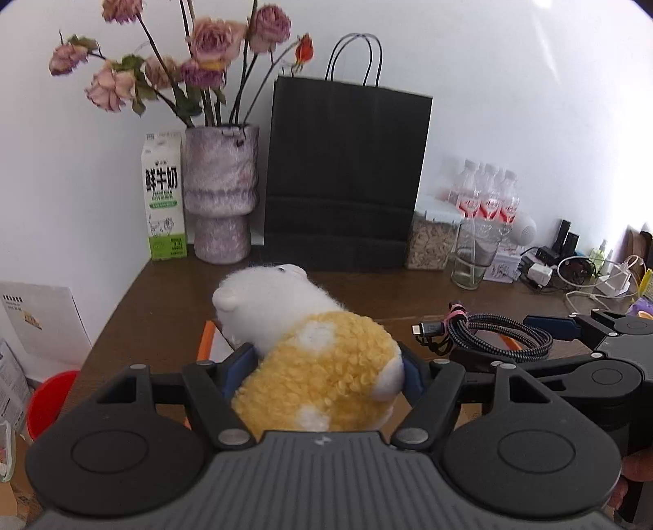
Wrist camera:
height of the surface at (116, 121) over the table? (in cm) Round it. 27
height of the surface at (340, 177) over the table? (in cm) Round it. 17
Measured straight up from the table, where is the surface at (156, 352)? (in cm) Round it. 0
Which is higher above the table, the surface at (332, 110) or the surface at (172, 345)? surface at (332, 110)
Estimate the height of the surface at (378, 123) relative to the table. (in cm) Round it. 26
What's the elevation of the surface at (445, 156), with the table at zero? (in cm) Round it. 22
